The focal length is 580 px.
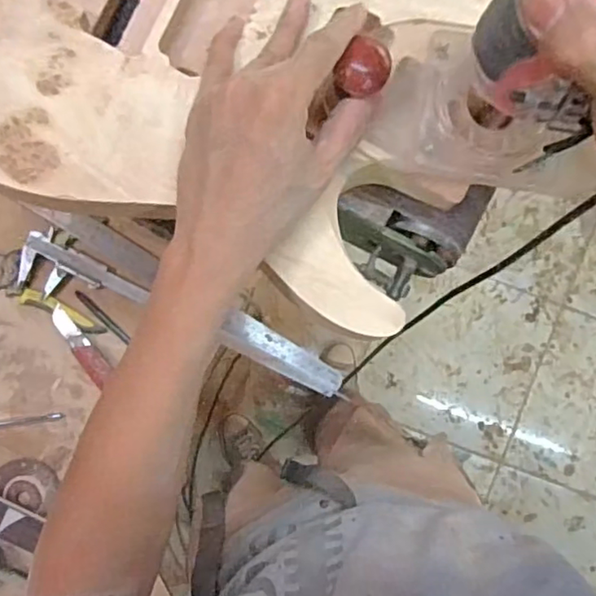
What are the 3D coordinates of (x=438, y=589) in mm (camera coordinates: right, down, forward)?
(87, 180, 344)

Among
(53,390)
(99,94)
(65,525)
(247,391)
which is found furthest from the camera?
(247,391)

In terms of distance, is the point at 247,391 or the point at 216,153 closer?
the point at 216,153

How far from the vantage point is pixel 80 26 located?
38.1 cm

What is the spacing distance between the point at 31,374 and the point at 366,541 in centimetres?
44.5

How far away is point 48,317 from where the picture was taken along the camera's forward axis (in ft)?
2.122

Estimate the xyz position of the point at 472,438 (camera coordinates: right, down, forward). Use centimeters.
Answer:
(41.5, 34.4, 141.5)

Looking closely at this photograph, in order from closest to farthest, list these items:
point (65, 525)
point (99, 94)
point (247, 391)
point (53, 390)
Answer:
point (65, 525) → point (99, 94) → point (53, 390) → point (247, 391)

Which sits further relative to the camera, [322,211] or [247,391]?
[247,391]

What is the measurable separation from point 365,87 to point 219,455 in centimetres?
108.5

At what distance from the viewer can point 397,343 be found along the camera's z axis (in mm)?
1425

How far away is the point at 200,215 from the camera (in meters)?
0.343

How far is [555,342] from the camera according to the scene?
1.451m

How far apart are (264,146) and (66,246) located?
0.413m

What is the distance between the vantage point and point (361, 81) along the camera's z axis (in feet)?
1.212

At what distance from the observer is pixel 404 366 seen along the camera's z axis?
141.9 centimetres

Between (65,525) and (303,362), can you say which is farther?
(303,362)

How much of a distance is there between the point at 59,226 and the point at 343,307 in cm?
41.2

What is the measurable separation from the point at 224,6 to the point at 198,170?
132 millimetres

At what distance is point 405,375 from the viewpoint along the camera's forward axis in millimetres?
1418

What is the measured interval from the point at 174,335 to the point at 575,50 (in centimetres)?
22.2

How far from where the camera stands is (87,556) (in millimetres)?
300

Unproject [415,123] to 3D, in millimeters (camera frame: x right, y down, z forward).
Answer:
(69, -102, 394)
